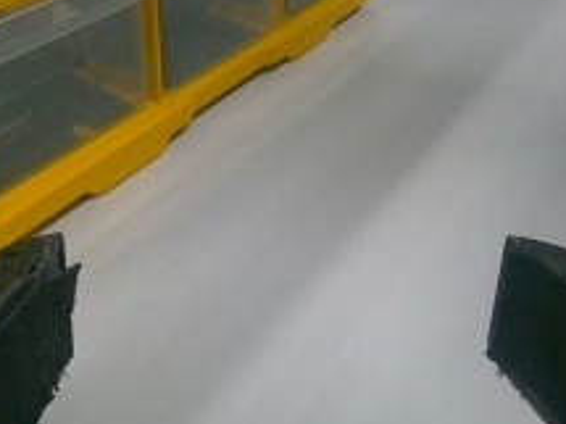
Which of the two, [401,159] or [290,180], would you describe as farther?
[401,159]

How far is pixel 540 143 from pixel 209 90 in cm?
20.7

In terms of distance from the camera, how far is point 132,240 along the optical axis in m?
0.275

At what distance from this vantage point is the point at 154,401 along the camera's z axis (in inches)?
8.50

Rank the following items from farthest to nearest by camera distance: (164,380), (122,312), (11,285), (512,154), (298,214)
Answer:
(512,154), (298,214), (122,312), (164,380), (11,285)

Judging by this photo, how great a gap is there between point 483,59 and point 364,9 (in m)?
0.108

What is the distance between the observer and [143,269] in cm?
26.3

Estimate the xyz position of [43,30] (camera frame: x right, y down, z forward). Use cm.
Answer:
(-9.6, -7.3, 22.3)

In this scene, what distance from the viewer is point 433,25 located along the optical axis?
477 mm

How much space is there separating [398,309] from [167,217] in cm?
12.2

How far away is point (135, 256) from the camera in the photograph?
0.880 ft

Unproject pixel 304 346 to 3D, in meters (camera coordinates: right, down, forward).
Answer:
(0.008, 0.057, 0.242)

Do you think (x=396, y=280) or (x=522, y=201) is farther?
(x=522, y=201)

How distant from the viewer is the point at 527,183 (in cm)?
33.9

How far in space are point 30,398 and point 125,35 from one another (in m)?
0.235

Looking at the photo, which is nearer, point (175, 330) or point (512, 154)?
point (175, 330)

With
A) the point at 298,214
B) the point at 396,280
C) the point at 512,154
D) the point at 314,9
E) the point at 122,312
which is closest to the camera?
the point at 122,312

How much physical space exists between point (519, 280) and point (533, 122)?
0.338 m

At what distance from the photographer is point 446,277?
27.9 cm

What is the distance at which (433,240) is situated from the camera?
296 mm

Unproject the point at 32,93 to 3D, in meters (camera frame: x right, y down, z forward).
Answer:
(-0.111, -0.053, 0.246)

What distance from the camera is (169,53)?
0.314 m

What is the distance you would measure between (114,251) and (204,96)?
12.2 cm
